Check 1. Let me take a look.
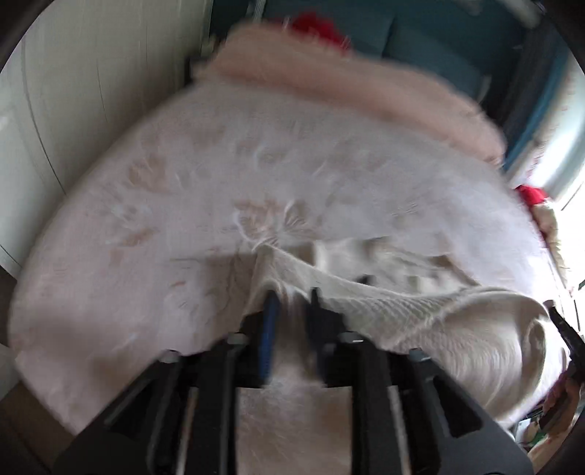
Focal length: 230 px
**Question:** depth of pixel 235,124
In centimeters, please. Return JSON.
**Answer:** {"result_cm": 45.7}

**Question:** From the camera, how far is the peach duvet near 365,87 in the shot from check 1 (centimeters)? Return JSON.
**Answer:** {"result_cm": 70.7}

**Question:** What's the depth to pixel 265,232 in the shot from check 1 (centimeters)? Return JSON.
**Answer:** {"result_cm": 30.8}

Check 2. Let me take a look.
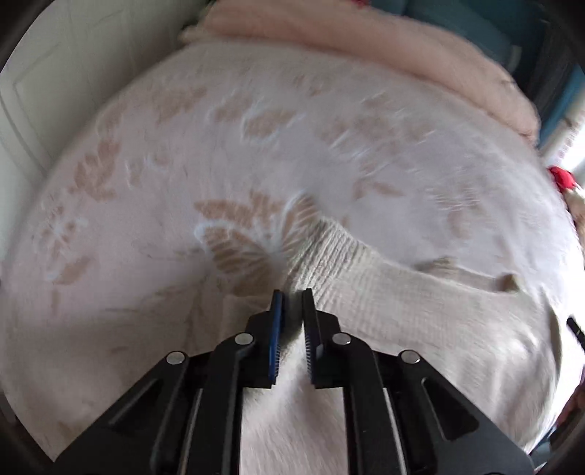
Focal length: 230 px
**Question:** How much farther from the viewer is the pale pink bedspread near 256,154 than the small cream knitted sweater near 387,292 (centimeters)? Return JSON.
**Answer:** {"result_cm": 4.7}

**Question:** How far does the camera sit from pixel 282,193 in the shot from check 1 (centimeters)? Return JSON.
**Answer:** {"result_cm": 35.7}

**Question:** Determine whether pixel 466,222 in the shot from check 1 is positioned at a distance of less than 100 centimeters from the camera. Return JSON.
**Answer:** {"result": true}

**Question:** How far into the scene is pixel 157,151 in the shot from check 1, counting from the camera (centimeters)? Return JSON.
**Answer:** {"result_cm": 35.9}

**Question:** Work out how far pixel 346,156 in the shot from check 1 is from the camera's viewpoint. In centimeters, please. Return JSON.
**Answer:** {"result_cm": 46.7}

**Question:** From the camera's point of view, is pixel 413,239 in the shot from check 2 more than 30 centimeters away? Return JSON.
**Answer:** {"result": false}

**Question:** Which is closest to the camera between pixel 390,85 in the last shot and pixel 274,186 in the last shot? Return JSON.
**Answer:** {"result": "pixel 274,186 in the last shot"}

